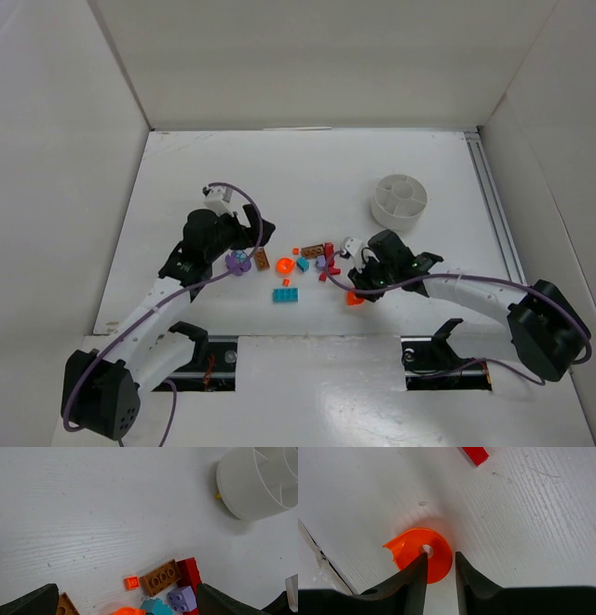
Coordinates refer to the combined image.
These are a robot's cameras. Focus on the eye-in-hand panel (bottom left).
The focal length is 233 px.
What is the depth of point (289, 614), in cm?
30.2
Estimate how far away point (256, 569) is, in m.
0.475
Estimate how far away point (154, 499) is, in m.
0.368
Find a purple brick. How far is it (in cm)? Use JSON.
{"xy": [182, 598], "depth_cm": 32.3}
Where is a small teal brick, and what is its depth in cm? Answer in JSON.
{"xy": [156, 611], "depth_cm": 29.4}
